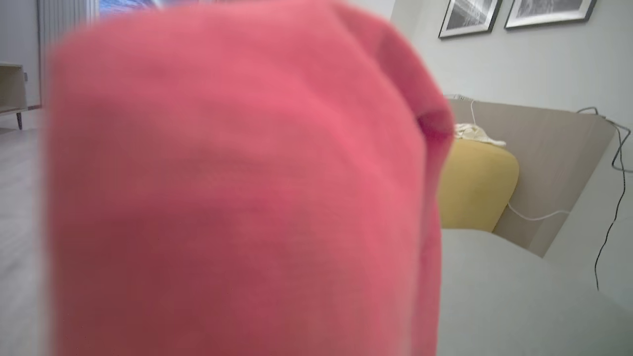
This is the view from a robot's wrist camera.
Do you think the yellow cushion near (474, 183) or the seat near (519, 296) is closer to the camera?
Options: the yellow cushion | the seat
the seat
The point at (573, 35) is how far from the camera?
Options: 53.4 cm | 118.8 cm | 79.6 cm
118.8 cm
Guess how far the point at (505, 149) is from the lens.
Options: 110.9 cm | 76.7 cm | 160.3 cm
110.9 cm
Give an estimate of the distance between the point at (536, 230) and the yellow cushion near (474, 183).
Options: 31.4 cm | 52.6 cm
31.4 cm
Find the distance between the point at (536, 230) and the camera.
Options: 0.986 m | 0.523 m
0.986 m
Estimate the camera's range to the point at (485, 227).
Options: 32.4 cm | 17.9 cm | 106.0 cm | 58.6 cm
106.0 cm
